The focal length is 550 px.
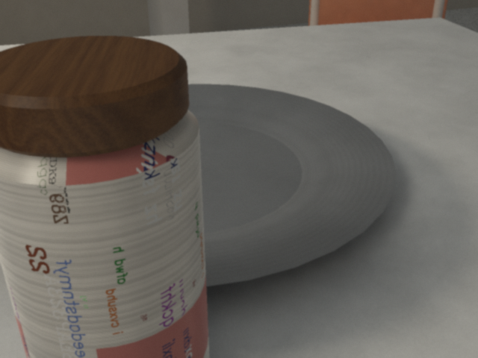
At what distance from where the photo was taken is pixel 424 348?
0.699 feet

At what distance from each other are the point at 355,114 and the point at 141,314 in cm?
30.7

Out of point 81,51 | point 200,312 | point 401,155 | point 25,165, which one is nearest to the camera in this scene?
point 25,165

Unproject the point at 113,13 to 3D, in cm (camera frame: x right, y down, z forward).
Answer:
(-82.1, -108.4, 356.0)

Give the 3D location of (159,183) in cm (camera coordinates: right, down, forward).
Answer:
(-2.0, 0.1, 13.7)

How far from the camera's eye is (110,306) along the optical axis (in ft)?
0.477

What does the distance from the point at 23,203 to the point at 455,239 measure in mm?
219

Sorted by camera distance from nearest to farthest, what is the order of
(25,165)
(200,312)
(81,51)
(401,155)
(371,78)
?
(25,165)
(81,51)
(200,312)
(401,155)
(371,78)

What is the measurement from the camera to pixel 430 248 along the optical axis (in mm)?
270

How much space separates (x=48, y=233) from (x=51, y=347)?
4.1cm

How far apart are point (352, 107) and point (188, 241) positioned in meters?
0.306

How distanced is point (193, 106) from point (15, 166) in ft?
0.943

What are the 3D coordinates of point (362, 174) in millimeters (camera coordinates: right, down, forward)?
(71, -3, 311)

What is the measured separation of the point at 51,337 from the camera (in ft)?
0.500

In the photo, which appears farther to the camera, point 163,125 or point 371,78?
point 371,78

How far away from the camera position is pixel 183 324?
16.4cm

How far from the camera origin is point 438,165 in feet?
1.135

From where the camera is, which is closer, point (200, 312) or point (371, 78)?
point (200, 312)

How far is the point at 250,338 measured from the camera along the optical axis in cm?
21.8

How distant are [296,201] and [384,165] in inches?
2.36

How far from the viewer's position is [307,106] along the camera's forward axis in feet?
1.311

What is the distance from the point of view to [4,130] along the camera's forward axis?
4.91 inches

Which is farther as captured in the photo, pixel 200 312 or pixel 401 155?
pixel 401 155
